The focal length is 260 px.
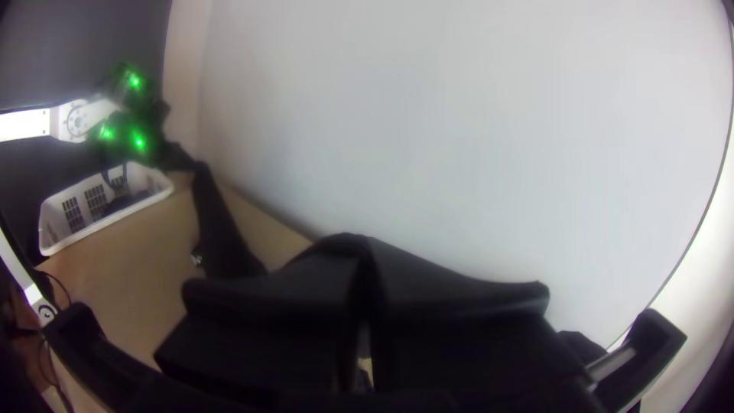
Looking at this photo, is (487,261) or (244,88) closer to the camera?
(487,261)

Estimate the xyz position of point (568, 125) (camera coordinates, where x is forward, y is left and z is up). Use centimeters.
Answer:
(42.4, -41.9, 10.5)

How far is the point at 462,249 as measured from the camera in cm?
61.9

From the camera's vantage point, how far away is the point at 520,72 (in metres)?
0.443

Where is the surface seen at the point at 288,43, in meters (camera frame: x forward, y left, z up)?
(0.668, 0.229, 0.383)

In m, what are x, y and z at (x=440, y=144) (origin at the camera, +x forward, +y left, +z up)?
(0.570, -0.163, 0.070)

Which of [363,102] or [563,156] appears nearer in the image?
[563,156]

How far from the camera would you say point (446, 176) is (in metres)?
0.585

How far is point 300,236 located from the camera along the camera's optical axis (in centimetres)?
67.5

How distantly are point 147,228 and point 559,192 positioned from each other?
1.028 metres

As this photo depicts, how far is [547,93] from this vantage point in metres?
0.428

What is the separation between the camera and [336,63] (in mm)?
623

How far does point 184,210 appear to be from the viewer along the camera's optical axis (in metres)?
0.630

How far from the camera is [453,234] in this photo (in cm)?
61.9

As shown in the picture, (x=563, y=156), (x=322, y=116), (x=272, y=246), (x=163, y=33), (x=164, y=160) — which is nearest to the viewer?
(x=164, y=160)

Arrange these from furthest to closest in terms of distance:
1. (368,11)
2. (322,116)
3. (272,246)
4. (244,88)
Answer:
(244,88) → (322,116) → (272,246) → (368,11)

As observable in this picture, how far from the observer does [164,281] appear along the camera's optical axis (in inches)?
16.04

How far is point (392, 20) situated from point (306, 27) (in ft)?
0.833

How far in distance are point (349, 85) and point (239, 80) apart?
0.450m

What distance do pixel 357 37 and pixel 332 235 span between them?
0.565 m

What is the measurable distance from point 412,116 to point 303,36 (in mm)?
379

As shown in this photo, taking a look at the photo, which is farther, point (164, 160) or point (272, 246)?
point (272, 246)

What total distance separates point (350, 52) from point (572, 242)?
2.367 ft
